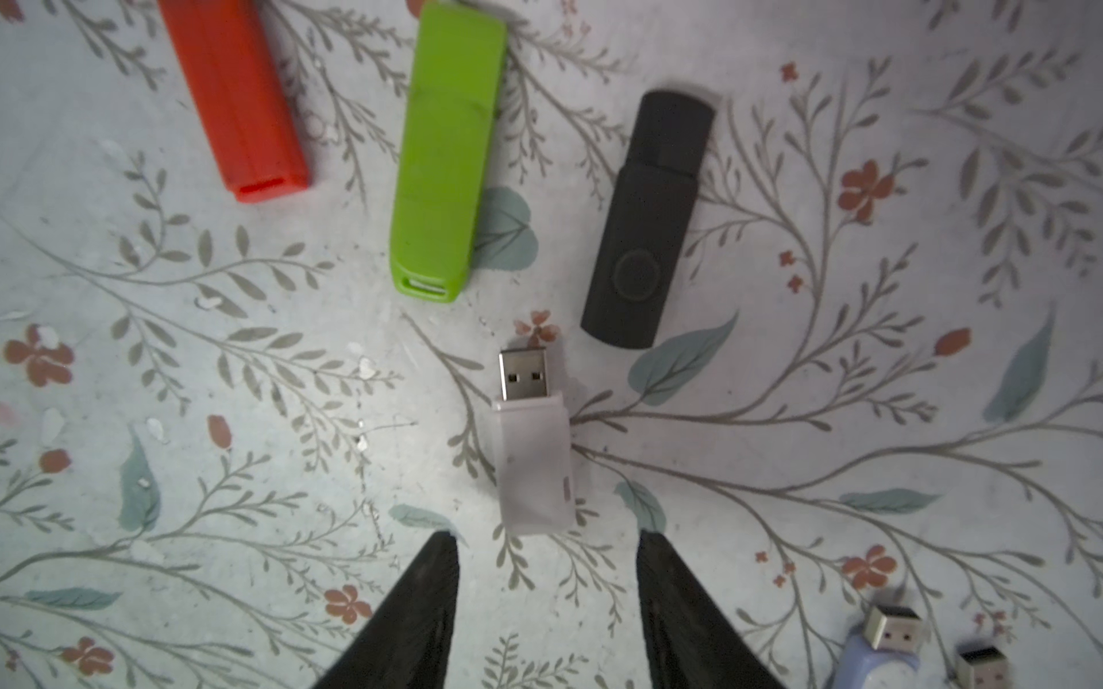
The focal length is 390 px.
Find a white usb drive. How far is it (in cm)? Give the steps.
Pixel: (530, 438)
Edges: (523, 349), (539, 533)
Size in the image = √((539 - 523)² + (533 - 349)²) = 185 px
Physical size ≈ 4.9 cm
Depth = focal length × physical size / size in the image = 390 × 4.9 / 185 = 10.3 cm
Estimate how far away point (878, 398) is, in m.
0.108
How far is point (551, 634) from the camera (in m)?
0.125
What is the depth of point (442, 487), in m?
0.113
